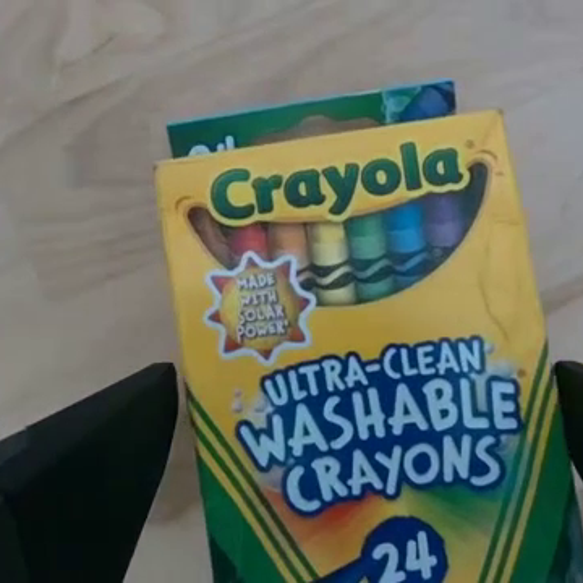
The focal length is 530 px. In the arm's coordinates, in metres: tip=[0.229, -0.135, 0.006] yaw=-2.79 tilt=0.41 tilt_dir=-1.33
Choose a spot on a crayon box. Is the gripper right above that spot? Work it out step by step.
Crayon box: at (355, 324)
Spot straight below the gripper: (368, 388)
Error right in the image: about -0.005 m
Error up in the image: about 0.013 m
Image right, in the arm's axes = (cos(yaw), sin(yaw)) = (cos(-2.79), sin(-2.79)) = (-0.939, -0.344)
Image up, in the arm's axes = (-sin(yaw), cos(yaw)) = (0.344, -0.939)
Move = error right * image right + error up * image up = -0.005 * (-0.939, -0.344) + 0.013 * (0.344, -0.939) = (0.009, -0.010) m
Target = tip + move = (0.229, -0.135) + (0.009, -0.010) = (0.238, -0.145) m
Length of the move = sqrt(0.009^2 + (-0.010)^2) = 0.013 m
Lined up (within 0.02 m)? 0.013 < 0.02, so yes
